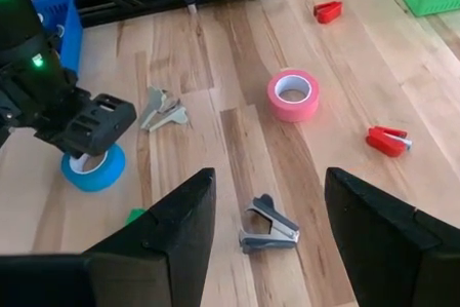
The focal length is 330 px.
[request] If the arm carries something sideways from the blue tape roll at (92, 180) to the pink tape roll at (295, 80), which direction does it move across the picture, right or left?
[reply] Right
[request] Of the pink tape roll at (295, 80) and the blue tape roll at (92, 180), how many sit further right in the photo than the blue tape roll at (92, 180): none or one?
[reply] One
